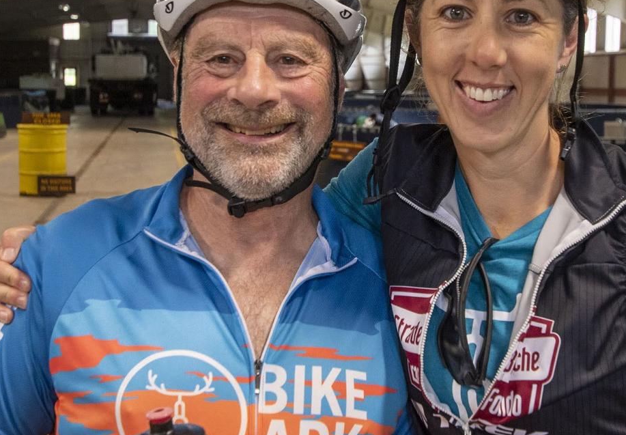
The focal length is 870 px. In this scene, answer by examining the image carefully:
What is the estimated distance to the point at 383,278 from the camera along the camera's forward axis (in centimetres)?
211

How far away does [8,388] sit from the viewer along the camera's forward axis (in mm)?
1920

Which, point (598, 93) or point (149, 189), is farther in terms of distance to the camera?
point (598, 93)

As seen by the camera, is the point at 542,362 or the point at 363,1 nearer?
the point at 542,362

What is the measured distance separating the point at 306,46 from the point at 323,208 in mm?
406

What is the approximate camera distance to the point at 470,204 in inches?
77.5

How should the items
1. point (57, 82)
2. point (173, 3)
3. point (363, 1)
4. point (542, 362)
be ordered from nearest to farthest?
1. point (542, 362)
2. point (173, 3)
3. point (363, 1)
4. point (57, 82)

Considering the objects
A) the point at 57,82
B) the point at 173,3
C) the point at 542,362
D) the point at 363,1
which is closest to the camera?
the point at 542,362

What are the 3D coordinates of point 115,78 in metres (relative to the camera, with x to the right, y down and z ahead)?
(-8.37, -5.89, 37.56)

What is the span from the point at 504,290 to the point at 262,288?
1.95ft

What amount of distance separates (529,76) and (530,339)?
0.57 metres

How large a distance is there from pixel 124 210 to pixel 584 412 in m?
1.15

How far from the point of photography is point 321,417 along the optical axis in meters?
1.92

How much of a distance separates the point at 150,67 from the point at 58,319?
38.8m

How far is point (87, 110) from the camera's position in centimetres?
4286

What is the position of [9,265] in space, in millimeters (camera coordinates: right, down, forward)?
(-677, 109, 1976)

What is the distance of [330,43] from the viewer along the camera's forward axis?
226 cm

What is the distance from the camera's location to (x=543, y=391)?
175 centimetres

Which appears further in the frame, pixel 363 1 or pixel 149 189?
pixel 363 1

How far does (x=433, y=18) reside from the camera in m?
1.98

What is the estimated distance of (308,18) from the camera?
220 centimetres

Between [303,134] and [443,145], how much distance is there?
35 centimetres

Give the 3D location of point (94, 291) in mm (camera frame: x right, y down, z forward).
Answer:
(-481, 165, 1941)
